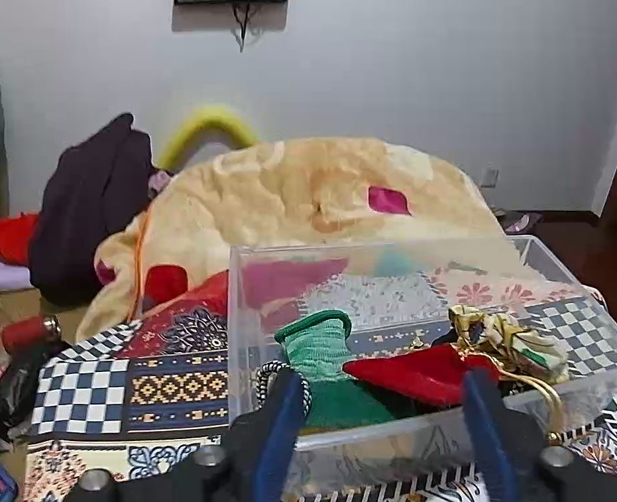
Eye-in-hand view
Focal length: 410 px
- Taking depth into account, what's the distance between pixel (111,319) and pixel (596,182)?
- 2.51 m
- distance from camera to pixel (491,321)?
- 0.22 m
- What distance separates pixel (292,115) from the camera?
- 1.53 m
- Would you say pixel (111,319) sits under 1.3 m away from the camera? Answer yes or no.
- yes
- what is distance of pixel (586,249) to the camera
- 1.84 m
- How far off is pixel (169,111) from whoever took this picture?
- 1.43 m
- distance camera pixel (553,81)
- 1.59 m
